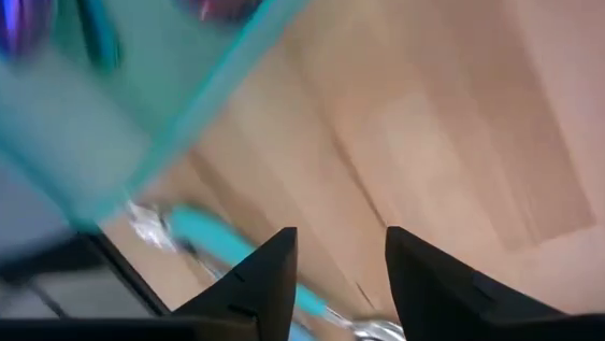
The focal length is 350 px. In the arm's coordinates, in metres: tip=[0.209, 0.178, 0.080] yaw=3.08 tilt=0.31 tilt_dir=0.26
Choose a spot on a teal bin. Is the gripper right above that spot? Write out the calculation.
Teal bin: pixel (89, 127)
Where the gripper would land: (385, 154)
Offset right in the image ~ -0.175 m
Offset up in the image ~ 0.004 m
Image right, in the arm's axes = (cos(yaw), sin(yaw)) = (cos(3.08), sin(3.08)) = (-0.998, 0.062)
Image up, in the arm's axes = (-sin(yaw), cos(yaw)) = (-0.062, -0.998)
Move = offset right * image right + offset up * image up = -0.175 * (-0.998, 0.062) + 0.004 * (-0.062, -0.998) = (0.174, -0.015) m
Target = tip + move = (0.209, 0.178) + (0.174, -0.015) = (0.383, 0.163) m
Length of the move = sqrt(0.174**2 + (-0.015)**2) = 0.175 m
Lined up (within 0.02 m)? 0.175 >= 0.02, so no
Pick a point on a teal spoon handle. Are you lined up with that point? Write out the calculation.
Teal spoon handle: pixel (200, 229)
Where the gripper would land: (385, 154)
Offset right in the image ~ -0.106 m
Offset up in the image ~ -0.055 m
Image right, in the arm's axes = (cos(yaw), sin(yaw)) = (cos(3.08), sin(3.08)) = (-0.998, 0.062)
Image up, in the arm's axes = (-sin(yaw), cos(yaw)) = (-0.062, -0.998)
Move = offset right * image right + offset up * image up = -0.106 * (-0.998, 0.062) + (-0.055) * (-0.062, -0.998) = (0.109, 0.048) m
Target = tip + move = (0.209, 0.178) + (0.109, 0.048) = (0.318, 0.226) m
Length of the move = sqrt(0.109**2 + 0.048**2) = 0.119 m
Lined up (within 0.02 m)? 0.119 >= 0.02, so no
